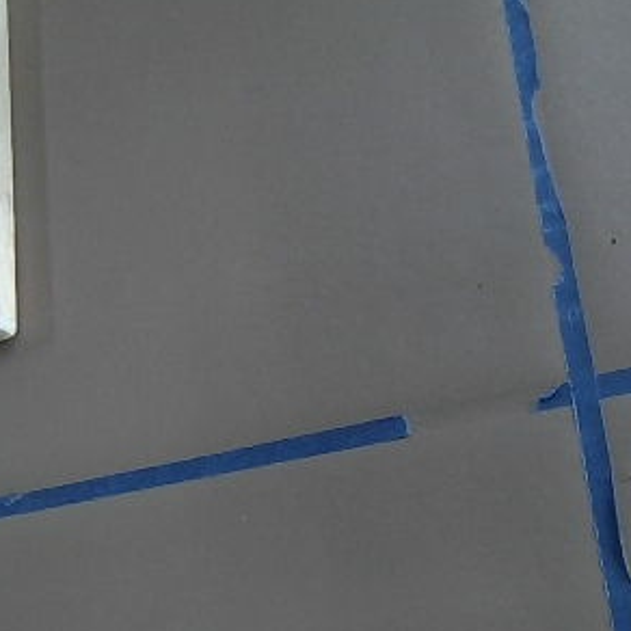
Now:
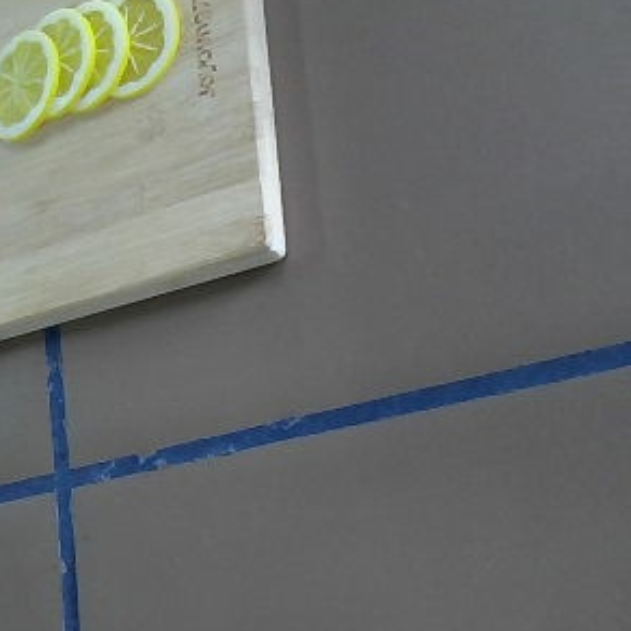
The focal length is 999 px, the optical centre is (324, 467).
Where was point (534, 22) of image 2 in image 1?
[252, 126]
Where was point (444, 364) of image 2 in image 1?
[156, 446]
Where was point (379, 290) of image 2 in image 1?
[101, 372]
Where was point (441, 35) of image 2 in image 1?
[170, 132]
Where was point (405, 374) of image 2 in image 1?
[121, 455]
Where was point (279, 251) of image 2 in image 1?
[8, 330]
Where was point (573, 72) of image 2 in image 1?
[284, 175]
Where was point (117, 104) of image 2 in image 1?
out of view
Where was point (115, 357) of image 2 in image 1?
out of view
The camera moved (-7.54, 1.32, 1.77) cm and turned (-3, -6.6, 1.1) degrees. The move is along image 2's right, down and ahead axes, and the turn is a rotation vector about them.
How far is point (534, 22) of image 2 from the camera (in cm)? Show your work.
Same point in image 1: (252, 126)
Lens distortion: small
With the camera's turn undone = (252, 126) rotated by (3, 6.6, -1.1) degrees = (360, 68)
Disparity in x = 360 - 534 = -174 px
Pixels from centre = 360 - 324 = 36 px
Depth = (focal length · move right - pixels from centre · move ahead) / disparity = (999 · (-7.54) - 36 · 1.77) / (-174) = (-7532.46 - 63.72) / (-174) = -7596.18 / (-174) = 43.7 cm
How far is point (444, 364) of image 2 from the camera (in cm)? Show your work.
Same point in image 1: (156, 446)
Lens distortion: small
With the camera's turn undone = (156, 446) rotated by (3, 6.6, -1.1) degrees = (271, 396)
Disparity in x = 271 - 444 = -173 px
Pixels from centre = 271 - 324 = -53 px
Depth = (focal length · move right - pixels from centre · move ahead) / disparity = (999 · (-7.54) - (-53) · 1.77) / (-173) = (-7532.46 - (-93.81)) / (-173) = -7438.65 / (-173) = 43.0 cm
